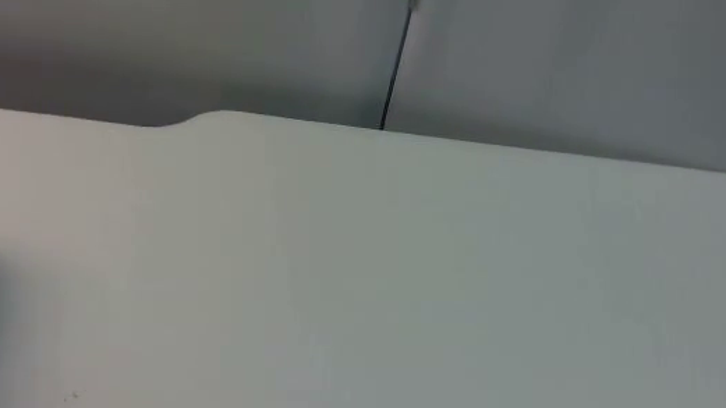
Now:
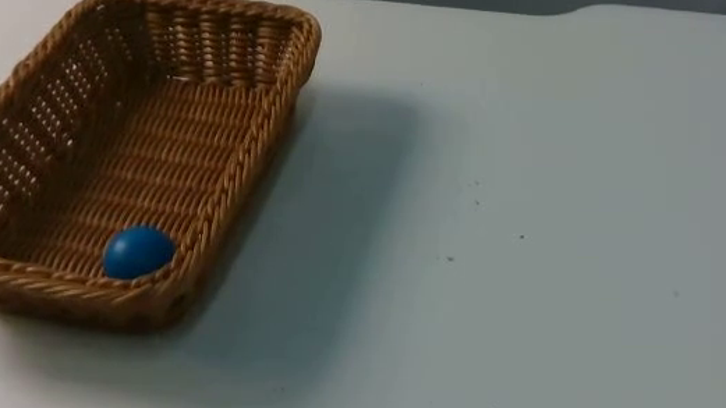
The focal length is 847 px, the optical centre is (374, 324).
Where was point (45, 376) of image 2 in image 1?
out of view
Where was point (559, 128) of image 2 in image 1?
[180, 313]
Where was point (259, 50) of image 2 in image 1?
out of view
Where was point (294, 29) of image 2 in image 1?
out of view
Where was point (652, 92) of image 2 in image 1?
[282, 250]
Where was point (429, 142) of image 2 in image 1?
[17, 351]
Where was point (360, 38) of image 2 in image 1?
out of view
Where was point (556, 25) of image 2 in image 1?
[170, 152]
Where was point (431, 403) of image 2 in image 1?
out of view
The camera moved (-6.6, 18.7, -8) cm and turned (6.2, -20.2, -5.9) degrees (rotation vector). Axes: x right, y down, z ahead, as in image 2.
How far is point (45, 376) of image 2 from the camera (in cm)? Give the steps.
Match in image 1: out of view, so can't triangulate
Depth ≈ 47.2 cm
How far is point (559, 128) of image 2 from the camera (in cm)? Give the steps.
Match in image 1: (180, 313)
Lens distortion: small
Corrected for the turn = (180, 313) rotated by (-6.2, 20.2, 5.9) degrees = (479, 401)
Disparity in y = 401 − 128 = 273 px
Pixels from centre = 401 − 324 = 77 px
Depth = (focal length × move down − pixels from centre × move ahead) ÷ disparity = (847 × 18.7 − 77 × (-8)) ÷ 273 = (15838.9 − (-616)) ÷ 273 = 16454.9 ÷ 273 = 60.3 cm
